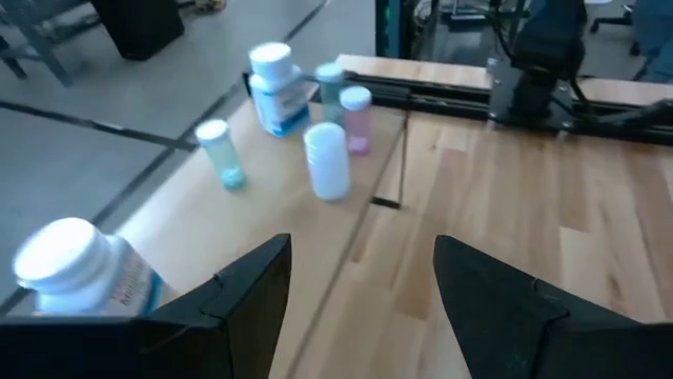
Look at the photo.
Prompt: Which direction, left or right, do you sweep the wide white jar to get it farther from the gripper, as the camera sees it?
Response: Left.

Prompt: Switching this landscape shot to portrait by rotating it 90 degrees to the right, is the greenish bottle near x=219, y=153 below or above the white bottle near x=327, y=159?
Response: Above.

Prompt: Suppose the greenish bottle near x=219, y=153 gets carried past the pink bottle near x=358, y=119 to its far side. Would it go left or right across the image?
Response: Right.

